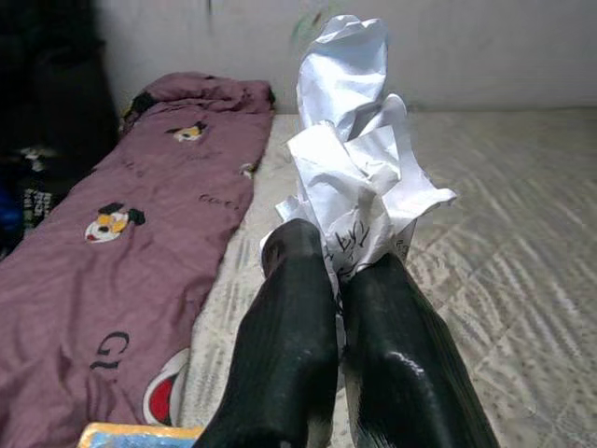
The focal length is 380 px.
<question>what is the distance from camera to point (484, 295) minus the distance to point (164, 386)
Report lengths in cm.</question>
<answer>14.3 centimetres.</answer>
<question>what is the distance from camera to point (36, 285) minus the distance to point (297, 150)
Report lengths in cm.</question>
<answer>54.8 centimetres.</answer>
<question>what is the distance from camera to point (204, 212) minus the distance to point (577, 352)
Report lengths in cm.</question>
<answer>26.8 centimetres.</answer>
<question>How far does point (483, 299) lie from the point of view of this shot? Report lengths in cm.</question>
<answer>62.1 centimetres.</answer>
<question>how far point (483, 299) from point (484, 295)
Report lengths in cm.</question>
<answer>0.9 centimetres.</answer>
